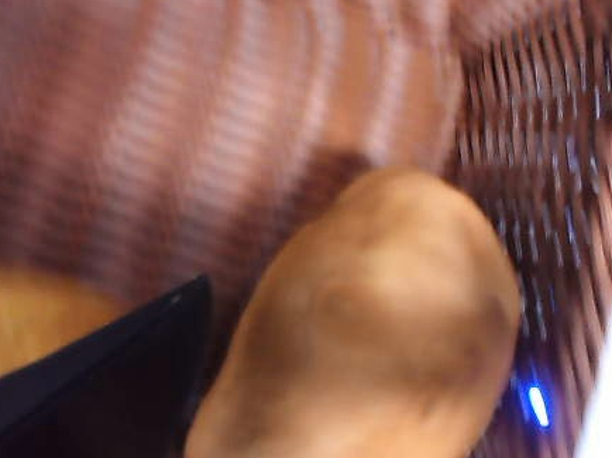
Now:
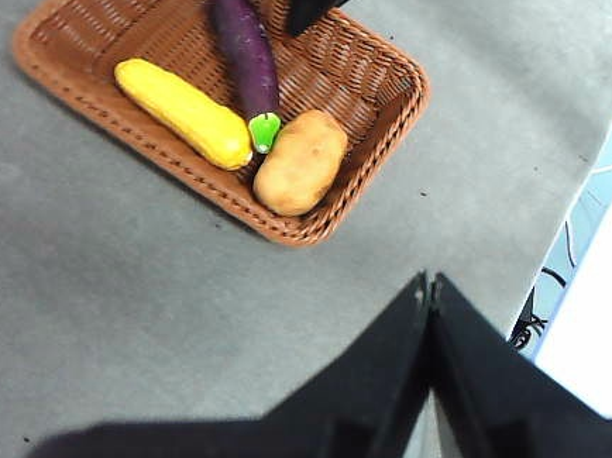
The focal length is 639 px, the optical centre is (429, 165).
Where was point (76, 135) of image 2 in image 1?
out of view
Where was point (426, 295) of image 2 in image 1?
on the gripper
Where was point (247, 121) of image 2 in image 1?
out of view
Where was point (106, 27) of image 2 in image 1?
out of view
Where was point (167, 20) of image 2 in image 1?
out of view
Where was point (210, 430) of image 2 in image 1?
on the gripper
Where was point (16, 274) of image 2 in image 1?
out of view
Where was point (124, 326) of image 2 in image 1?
out of view
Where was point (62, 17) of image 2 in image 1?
out of view
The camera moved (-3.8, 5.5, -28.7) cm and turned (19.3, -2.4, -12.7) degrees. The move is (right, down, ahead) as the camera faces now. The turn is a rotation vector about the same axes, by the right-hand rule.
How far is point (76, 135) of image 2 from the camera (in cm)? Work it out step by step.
Same point in image 1: out of view, so can't triangulate
Estimated depth: about 53.7 cm
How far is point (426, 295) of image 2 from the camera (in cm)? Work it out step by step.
Same point in image 1: it moves with the camera, so can't triangulate
Estimated depth: about 11.8 cm
